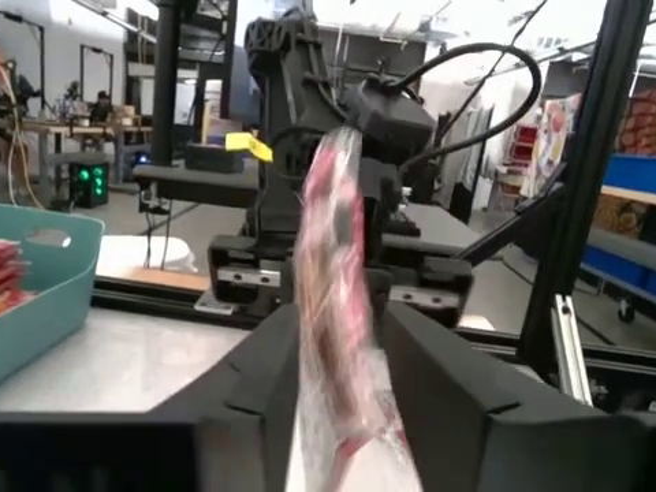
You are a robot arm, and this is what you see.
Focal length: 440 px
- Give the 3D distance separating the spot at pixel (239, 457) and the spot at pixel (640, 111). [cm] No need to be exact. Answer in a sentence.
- Taking depth into account, the spot at pixel (239, 457) and the spot at pixel (640, 111) are 382 centimeters apart.
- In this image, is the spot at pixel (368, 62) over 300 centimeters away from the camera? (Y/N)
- Y
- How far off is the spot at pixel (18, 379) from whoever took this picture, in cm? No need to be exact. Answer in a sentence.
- Relative to the camera, the spot at pixel (18, 379) sits at a depth of 39 centimeters.
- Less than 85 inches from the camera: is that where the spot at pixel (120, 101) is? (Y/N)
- N
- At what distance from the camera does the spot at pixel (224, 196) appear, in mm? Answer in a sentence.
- From the viewpoint of this photo, the spot at pixel (224, 196) is 918 millimeters away.
